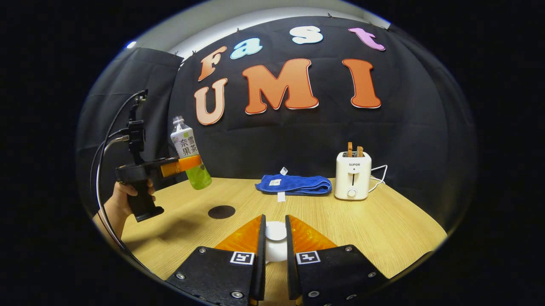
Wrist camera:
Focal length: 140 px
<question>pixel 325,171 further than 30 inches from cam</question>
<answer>no</answer>
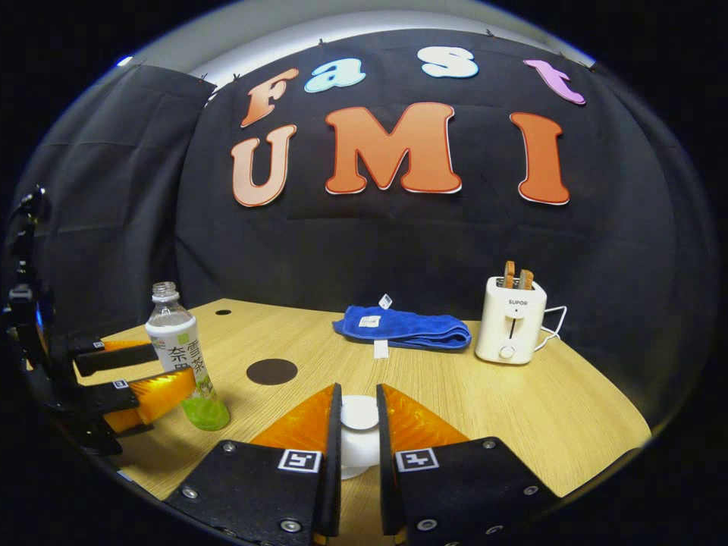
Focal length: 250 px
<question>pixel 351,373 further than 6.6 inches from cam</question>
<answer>yes</answer>
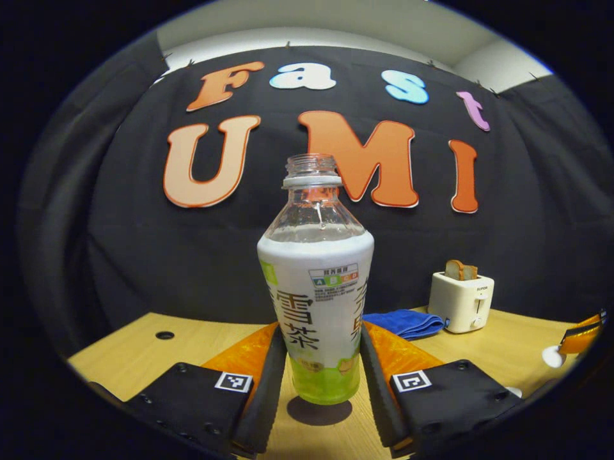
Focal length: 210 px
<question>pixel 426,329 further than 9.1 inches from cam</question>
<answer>yes</answer>
